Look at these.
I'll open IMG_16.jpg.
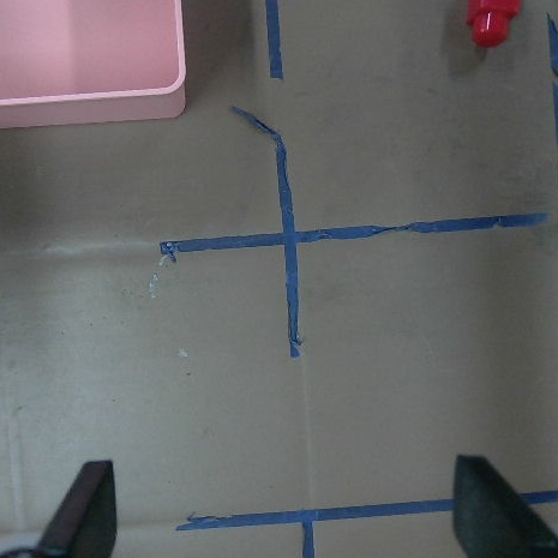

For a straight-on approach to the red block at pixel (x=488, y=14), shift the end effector 18.4 centimetres right and 22.8 centimetres up.
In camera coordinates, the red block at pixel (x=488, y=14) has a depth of 44.1 centimetres.
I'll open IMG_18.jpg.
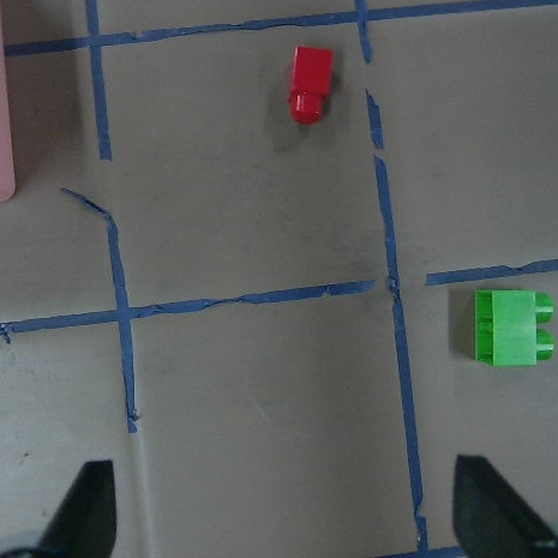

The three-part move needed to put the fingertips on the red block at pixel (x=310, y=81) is 4.4 centimetres right, 17.9 centimetres up and 31.9 centimetres forward.
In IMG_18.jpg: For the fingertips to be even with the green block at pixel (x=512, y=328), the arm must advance 29.9 centimetres.
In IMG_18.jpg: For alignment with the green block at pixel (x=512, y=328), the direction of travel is right.
